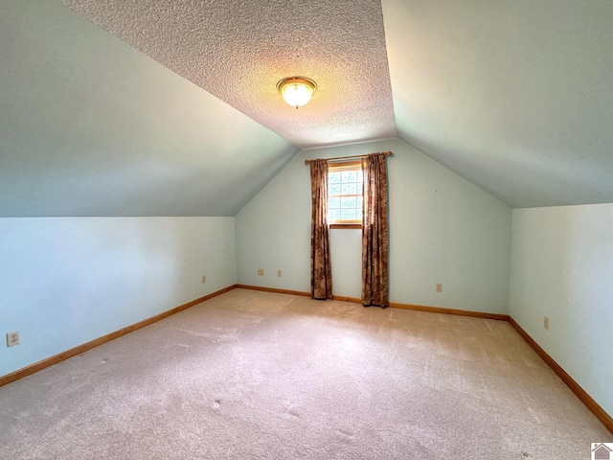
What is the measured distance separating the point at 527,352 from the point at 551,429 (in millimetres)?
1061

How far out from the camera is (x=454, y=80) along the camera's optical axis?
1.39 m

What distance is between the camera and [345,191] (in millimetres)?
3895

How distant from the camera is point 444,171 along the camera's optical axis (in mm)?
3299

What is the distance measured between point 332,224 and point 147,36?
2.96 metres

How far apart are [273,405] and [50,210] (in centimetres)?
241

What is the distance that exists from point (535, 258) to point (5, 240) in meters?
4.57

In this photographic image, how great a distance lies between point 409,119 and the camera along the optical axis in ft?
8.11

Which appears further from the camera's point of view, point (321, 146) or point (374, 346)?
point (321, 146)

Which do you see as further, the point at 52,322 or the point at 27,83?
the point at 52,322

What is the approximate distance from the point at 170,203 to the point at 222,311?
5.13ft

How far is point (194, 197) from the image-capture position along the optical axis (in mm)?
3332

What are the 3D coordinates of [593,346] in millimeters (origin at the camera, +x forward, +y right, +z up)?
(1656, 1853, -752)

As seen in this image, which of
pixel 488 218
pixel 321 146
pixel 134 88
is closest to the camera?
pixel 134 88

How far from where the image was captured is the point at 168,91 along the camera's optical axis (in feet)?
6.10

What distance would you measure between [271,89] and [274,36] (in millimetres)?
614

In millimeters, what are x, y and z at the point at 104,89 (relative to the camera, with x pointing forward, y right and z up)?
(1583, -1245, 866)

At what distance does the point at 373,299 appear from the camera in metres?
3.63

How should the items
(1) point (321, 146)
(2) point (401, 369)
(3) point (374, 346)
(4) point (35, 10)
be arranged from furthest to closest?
(1) point (321, 146) > (3) point (374, 346) > (2) point (401, 369) > (4) point (35, 10)

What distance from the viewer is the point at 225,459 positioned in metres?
1.34

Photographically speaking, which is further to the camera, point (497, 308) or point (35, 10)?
point (497, 308)

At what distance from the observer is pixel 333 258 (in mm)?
3895

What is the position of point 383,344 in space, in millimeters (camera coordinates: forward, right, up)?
(2568, 772, -1147)
